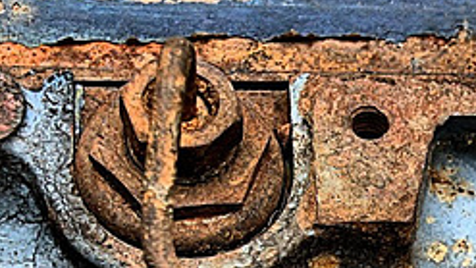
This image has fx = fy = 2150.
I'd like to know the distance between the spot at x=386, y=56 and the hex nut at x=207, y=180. about 7 cm
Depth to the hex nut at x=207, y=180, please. about 41 cm
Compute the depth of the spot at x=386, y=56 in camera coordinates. about 46 cm
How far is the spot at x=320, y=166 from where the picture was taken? about 41 cm
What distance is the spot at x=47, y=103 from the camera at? about 42 cm
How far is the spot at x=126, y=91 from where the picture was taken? about 41 cm
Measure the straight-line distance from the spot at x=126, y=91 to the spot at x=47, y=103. about 2 cm
